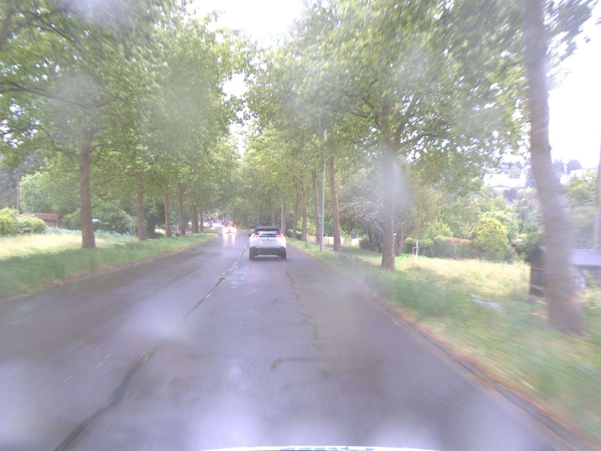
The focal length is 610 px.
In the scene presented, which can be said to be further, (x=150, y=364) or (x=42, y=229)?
(x=42, y=229)

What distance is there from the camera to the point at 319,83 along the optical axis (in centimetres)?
1896

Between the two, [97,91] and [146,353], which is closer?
[146,353]

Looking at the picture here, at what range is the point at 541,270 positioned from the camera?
24776 millimetres

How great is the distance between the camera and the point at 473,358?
7.25 m

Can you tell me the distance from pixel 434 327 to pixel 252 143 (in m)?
42.7

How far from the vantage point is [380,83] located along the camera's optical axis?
62.4ft

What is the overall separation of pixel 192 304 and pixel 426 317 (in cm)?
473

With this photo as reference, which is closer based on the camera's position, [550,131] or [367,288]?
[550,131]

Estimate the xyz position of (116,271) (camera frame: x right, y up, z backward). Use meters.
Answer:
(-6.29, -1.49, -20.72)

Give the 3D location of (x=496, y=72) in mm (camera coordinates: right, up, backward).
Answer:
(4195, 3133, -13034)

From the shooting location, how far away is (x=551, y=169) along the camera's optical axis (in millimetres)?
9550

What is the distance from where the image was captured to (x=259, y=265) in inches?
1087

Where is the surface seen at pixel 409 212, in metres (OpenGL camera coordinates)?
(12.07, 1.33, -67.49)

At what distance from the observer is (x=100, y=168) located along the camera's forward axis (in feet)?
115

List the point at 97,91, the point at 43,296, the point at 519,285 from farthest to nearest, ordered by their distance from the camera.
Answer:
the point at 519,285, the point at 97,91, the point at 43,296

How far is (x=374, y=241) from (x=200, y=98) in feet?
165

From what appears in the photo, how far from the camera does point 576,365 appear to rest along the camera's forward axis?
21.1 ft

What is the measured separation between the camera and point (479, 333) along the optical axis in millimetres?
8626

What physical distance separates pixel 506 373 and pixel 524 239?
56118mm

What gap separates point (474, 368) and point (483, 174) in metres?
21.3

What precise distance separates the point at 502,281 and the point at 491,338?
993 inches

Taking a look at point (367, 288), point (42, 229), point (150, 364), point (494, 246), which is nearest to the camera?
point (150, 364)
